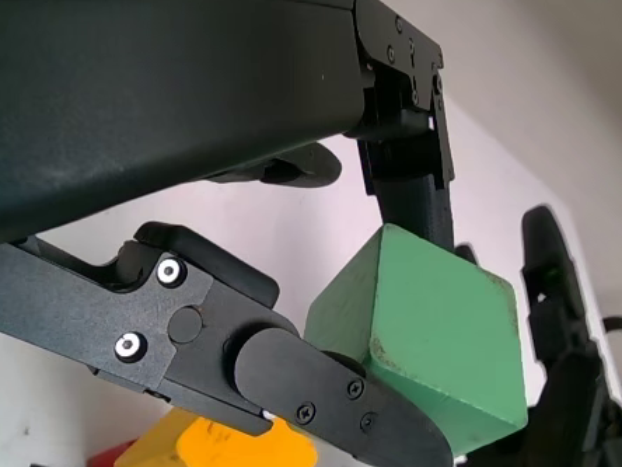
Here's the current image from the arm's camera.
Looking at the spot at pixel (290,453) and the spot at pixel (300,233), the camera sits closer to the spot at pixel (290,453).
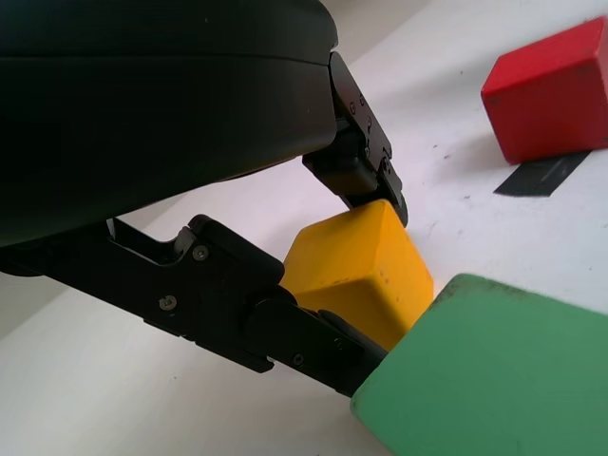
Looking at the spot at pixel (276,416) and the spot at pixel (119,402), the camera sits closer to the spot at pixel (276,416).
